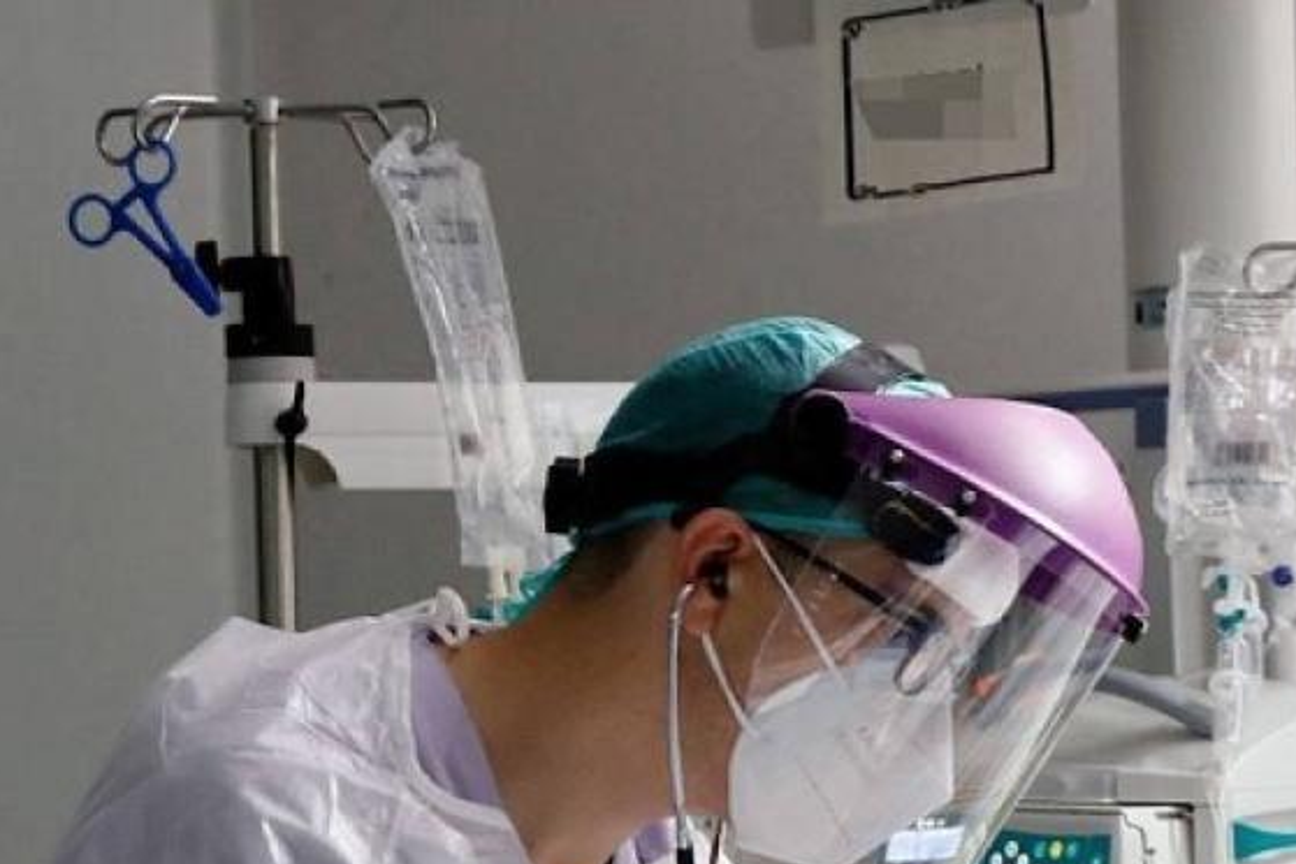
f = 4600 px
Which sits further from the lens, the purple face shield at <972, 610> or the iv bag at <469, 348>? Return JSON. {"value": "iv bag"}
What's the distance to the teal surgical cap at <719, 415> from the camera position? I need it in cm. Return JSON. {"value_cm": 205.7}
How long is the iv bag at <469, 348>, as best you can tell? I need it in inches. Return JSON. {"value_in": 9.8}
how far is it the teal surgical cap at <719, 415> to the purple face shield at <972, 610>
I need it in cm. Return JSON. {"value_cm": 14.2}
